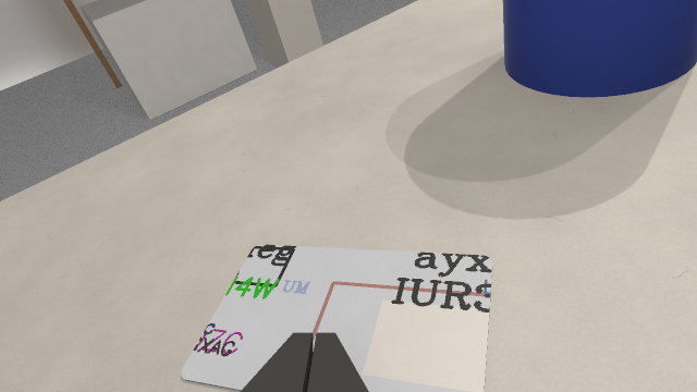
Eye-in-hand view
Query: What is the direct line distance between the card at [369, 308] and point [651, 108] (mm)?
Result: 139 mm
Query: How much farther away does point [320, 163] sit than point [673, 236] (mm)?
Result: 74 mm
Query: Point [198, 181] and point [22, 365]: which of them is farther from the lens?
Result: point [198, 181]
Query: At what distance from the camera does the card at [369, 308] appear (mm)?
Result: 135 mm
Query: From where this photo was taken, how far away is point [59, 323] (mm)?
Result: 164 mm
